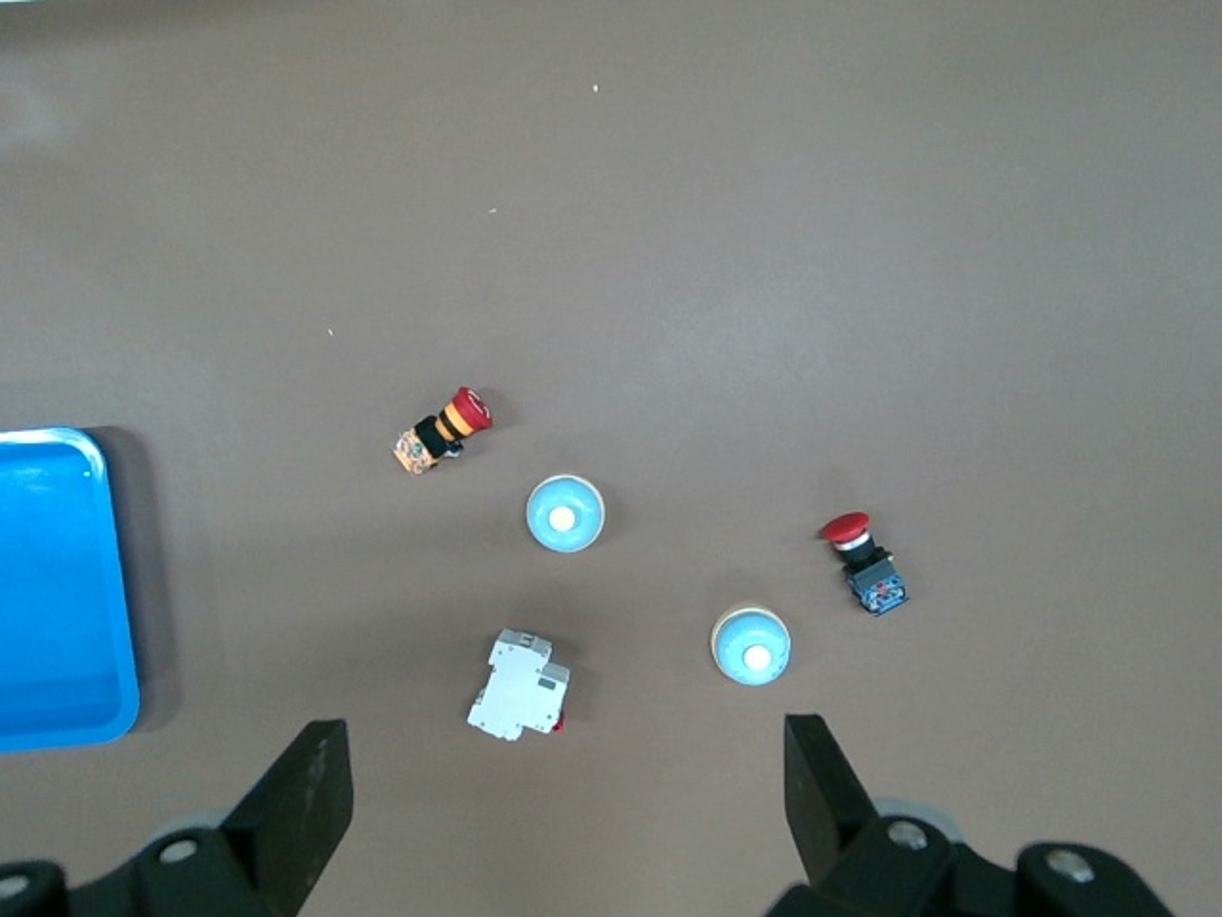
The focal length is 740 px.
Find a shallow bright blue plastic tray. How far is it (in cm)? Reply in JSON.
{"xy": [69, 688], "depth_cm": 63.1}
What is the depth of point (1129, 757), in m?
0.62
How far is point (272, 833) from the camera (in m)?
0.12
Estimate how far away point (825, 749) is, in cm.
13.1
